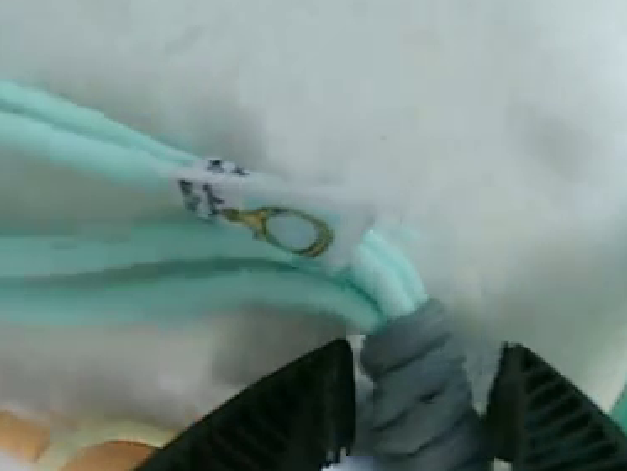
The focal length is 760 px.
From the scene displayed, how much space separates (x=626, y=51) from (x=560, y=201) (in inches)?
1.26

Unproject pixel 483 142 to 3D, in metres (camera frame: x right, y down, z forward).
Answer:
(0.034, -0.019, 0.148)

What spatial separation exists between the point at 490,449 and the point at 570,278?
0.156ft

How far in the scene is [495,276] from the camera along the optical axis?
0.155 metres

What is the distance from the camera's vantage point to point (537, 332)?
0.157 meters

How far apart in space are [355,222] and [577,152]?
51 millimetres

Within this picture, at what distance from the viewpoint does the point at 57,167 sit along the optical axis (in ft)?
0.487

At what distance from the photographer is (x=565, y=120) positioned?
5.83 inches

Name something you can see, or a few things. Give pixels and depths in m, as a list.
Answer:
- orange pen [69, 465]: 0.155 m

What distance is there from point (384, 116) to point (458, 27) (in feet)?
0.072

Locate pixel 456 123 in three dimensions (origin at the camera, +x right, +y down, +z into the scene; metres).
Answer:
(0.028, -0.022, 0.147)

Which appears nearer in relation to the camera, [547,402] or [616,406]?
[547,402]

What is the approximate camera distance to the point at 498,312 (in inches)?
6.16

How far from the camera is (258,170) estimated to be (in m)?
0.148

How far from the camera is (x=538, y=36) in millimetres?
143

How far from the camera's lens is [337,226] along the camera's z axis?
13.2cm
